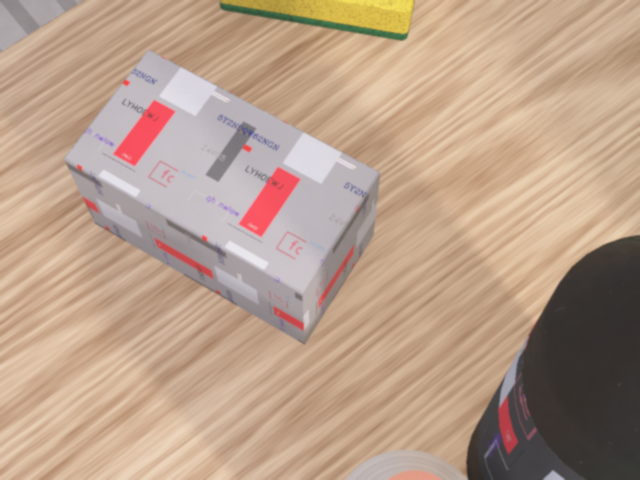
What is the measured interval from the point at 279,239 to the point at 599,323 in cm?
18.8

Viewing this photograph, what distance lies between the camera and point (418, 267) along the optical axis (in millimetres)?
531

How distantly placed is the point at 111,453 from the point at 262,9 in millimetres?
249

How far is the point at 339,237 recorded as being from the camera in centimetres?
46.0

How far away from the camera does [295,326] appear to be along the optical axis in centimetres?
49.6

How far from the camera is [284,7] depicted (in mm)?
575

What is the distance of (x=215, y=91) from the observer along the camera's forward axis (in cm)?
48.6

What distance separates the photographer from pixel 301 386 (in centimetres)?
50.7

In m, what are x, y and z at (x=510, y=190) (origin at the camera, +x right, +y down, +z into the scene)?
(0.098, -0.025, 0.547)

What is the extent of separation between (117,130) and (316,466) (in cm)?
17.8

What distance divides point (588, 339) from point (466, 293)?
0.736 feet

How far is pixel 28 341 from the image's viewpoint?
51.6 cm

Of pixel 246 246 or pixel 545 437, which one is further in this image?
pixel 246 246

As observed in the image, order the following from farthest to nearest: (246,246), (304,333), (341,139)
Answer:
(341,139) > (304,333) > (246,246)

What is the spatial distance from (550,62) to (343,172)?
0.170 metres

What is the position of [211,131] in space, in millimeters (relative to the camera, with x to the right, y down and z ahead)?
(-49, -49, 478)

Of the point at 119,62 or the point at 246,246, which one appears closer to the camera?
the point at 246,246

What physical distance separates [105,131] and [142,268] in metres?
0.083

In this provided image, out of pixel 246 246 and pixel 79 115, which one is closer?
pixel 246 246

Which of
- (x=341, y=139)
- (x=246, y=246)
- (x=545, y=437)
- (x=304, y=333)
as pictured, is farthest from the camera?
(x=341, y=139)

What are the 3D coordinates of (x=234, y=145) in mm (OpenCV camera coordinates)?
(-38, -42, 475)

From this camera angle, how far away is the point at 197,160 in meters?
0.472

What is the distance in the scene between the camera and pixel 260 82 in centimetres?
57.3
